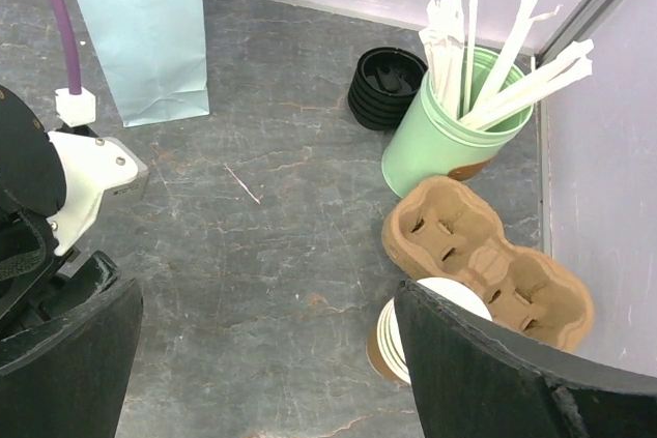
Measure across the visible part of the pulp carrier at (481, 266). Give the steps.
Physical size ≈ 21.4 cm
Edge pixels: (401, 200), (576, 346)
Size in the image = sqrt((576 - 401)^2 + (346 - 200)^2) = 228 px
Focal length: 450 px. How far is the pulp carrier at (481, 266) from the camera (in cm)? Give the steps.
Depth = focal length * physical size / size in the image = 450 * 21.4 / 228 = 42.2 cm
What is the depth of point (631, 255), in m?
0.456
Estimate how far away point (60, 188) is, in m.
0.194
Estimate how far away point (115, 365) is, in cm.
12.3
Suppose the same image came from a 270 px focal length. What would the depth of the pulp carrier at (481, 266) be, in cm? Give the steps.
Depth = focal length * physical size / size in the image = 270 * 21.4 / 228 = 25.3 cm
